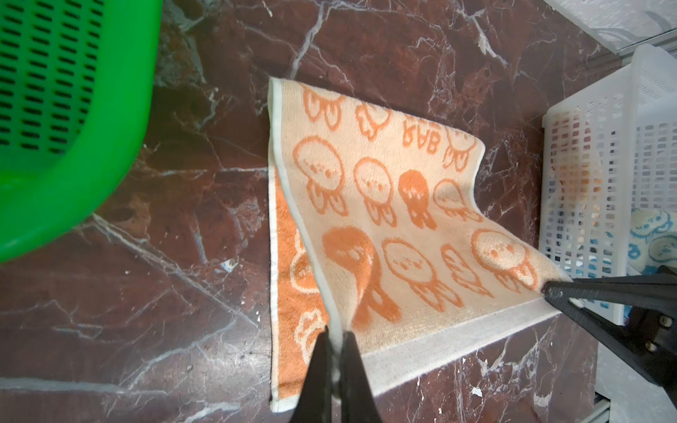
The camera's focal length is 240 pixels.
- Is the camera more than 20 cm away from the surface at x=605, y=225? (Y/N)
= Y.
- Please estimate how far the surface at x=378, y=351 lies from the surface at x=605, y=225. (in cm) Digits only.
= 36.8
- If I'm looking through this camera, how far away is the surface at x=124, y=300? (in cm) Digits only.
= 16.9
